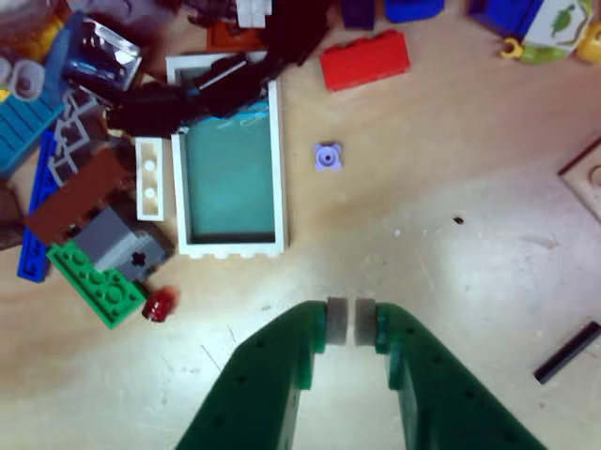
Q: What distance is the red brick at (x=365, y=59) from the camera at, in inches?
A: 3.4
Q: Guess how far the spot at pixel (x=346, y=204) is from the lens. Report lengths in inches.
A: 3.7
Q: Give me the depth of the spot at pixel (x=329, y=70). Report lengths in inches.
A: 3.4
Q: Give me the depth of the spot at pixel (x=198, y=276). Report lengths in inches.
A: 4.0
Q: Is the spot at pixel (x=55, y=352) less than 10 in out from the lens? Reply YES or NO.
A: YES
